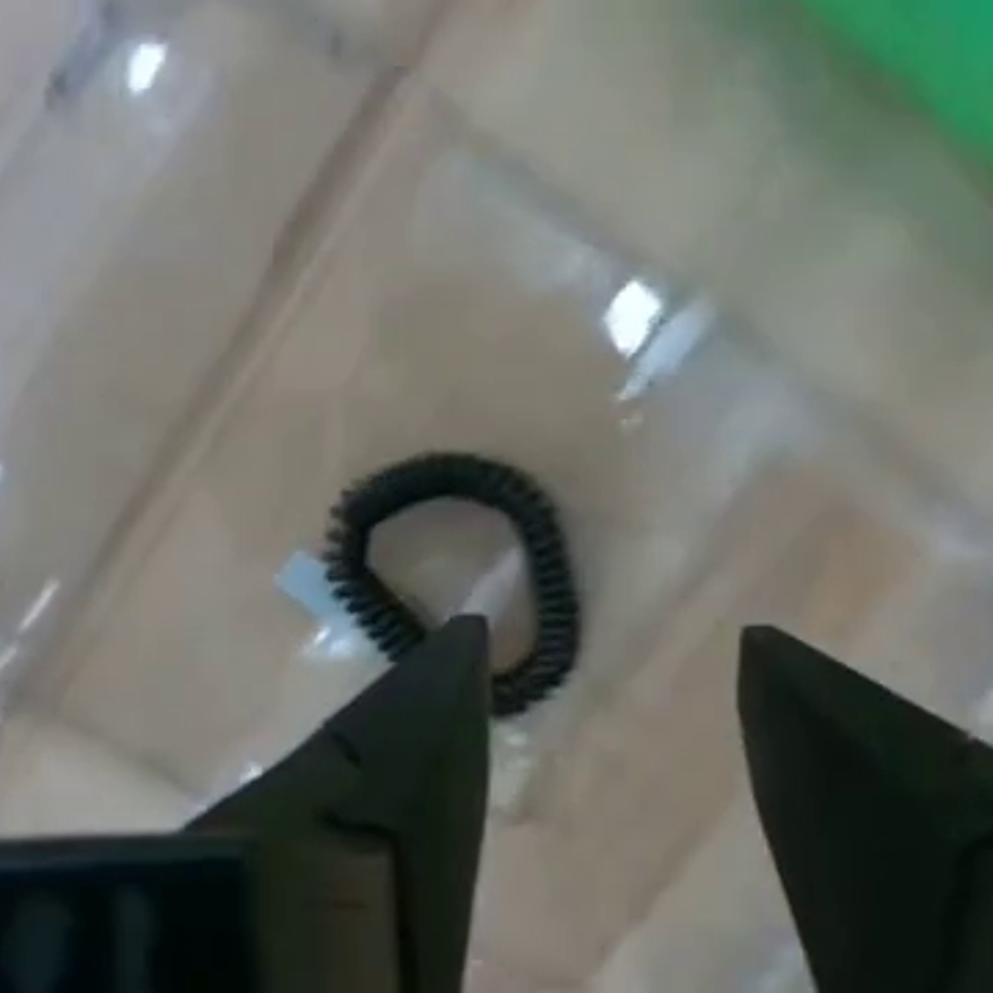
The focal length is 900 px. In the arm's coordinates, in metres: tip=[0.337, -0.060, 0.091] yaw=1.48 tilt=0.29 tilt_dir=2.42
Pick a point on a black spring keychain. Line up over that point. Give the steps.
Black spring keychain: at (431, 478)
Where the gripper would land: (533, 556)
Gap right in the picture: about -0.021 m
Gap up in the picture: about 0.016 m
Picture right, in the arm's axes = (cos(yaw), sin(yaw)) = (cos(1.48), sin(1.48)) = (0.091, 0.996)
Picture up, in the arm's axes = (-sin(yaw), cos(yaw)) = (-0.996, 0.091)
Move = gap right * picture right + gap up * picture up = -0.021 * (0.091, 0.996) + 0.016 * (-0.996, 0.091) = (-0.018, -0.019) m
New position = tip + move = (0.337, -0.060) + (-0.018, -0.019) = (0.319, -0.079) m
Length of the move = sqrt((-0.018)^2 + (-0.019)^2) = 0.026 m
Lined up already (within 0.02 m)? 0.026 >= 0.02, so no
